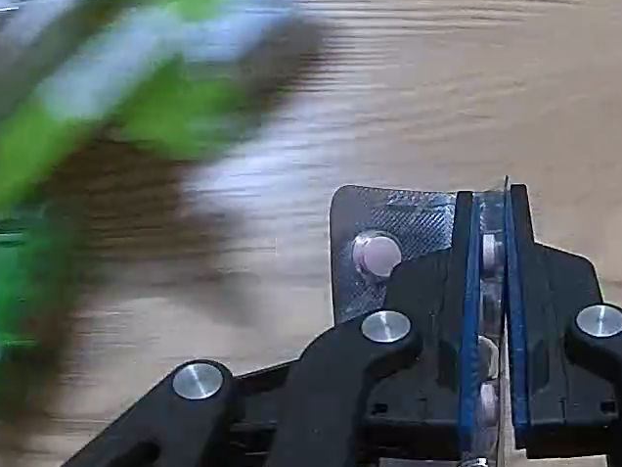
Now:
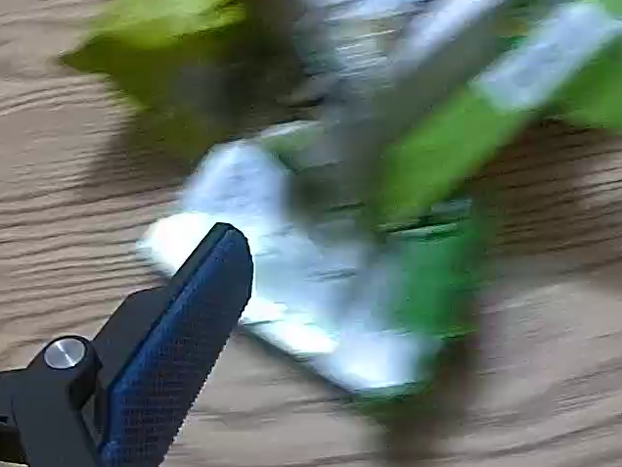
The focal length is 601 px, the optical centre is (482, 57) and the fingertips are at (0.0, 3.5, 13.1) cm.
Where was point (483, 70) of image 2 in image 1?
[47, 78]
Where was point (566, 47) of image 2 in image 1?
[126, 57]
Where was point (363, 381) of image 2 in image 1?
out of view
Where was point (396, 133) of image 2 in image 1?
out of view
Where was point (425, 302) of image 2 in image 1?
out of view
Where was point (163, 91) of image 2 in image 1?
out of view
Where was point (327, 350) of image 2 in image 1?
out of view
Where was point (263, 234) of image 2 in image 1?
out of view
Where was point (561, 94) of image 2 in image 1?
[118, 107]
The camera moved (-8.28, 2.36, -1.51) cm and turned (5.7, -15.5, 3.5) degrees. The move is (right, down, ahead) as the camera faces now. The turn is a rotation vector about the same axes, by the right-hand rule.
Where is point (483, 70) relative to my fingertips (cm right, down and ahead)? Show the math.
In image 1: (47, 78)
Lens distortion: too large to triangulate
Depth by eye ≈ 18.4 cm
Right of the camera = (x - centre x) × depth / focal length = (483 - 482) × 18.4 / 601 = 0.0 cm
Down from the camera = (y - centre y) × depth / focal length = (70 - 57) × 18.4 / 601 = 0.4 cm
From the fingertips = (right, down, depth) - fingertips = (0.0, 0.4, 18.4) - (0.0, 3.5, 13.1) = (0.0, -3.1, 5.3) cm
Would closing now pinch that exact spot? no
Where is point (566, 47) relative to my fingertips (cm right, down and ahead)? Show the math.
In image 1: (126, 57)
Lens distortion: too large to triangulate
Depth by eye ≈ 18.6 cm
Right of the camera = (x - centre x) × depth / focal length = (566 - 482) × 18.6 / 601 = 2.6 cm
Down from the camera = (y - centre y) × depth / focal length = (47 - 57) × 18.6 / 601 = -0.3 cm
From the fingertips = (right, down, depth) - fingertips = (2.6, -0.3, 18.6) - (0.0, 3.5, 13.1) = (2.6, -3.8, 5.5) cm
Would closing now pinch that exact spot? no
